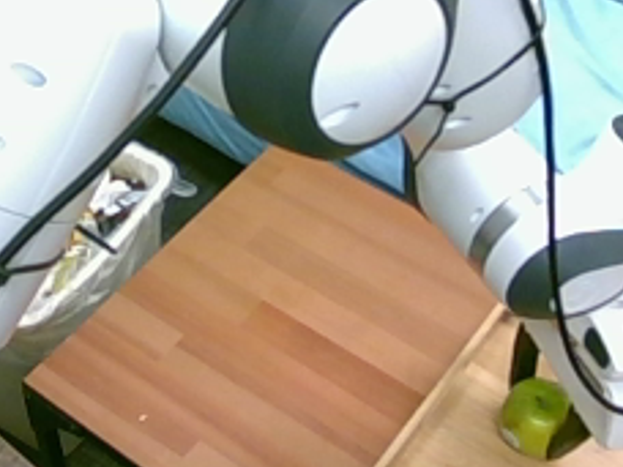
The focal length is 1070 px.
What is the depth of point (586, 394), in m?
0.876
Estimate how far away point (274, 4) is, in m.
0.412
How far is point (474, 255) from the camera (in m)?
0.783
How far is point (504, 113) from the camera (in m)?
0.581
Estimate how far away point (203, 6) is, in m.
0.440
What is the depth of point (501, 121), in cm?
58.7
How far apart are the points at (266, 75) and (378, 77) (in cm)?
4.4
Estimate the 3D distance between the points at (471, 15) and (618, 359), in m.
0.403
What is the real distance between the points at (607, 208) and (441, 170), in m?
0.121
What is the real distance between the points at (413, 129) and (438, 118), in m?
0.024
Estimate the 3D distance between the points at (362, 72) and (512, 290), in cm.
39.2
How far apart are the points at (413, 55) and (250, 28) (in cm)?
6.6
